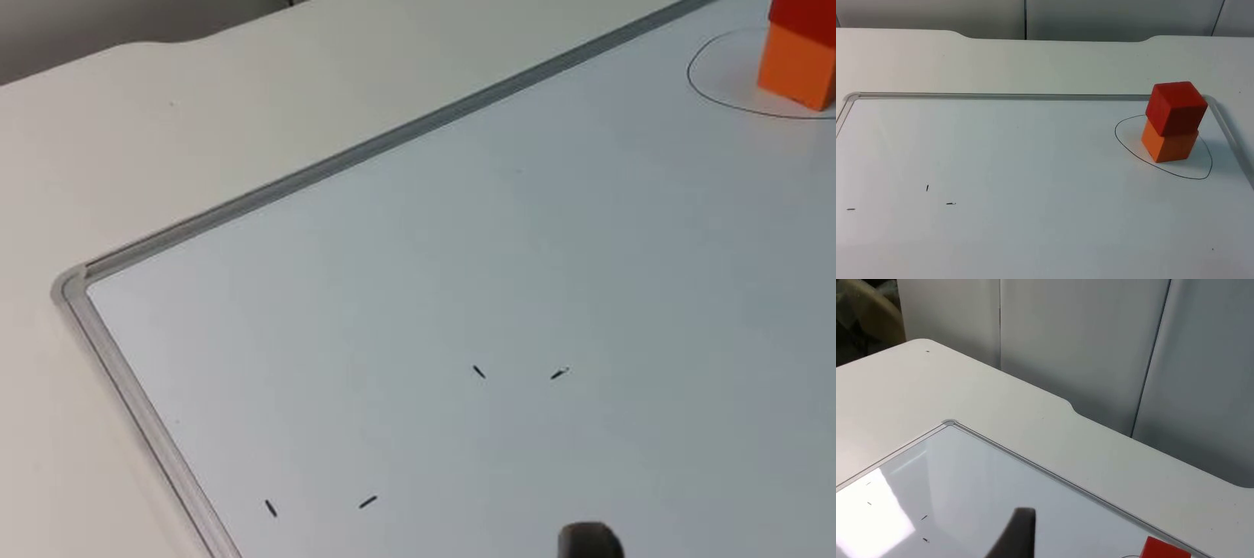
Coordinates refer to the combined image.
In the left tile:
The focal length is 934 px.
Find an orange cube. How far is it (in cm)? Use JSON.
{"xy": [810, 62], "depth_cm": 60.1}
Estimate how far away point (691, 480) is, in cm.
44.2
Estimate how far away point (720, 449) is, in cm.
45.3
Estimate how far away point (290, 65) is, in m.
0.690
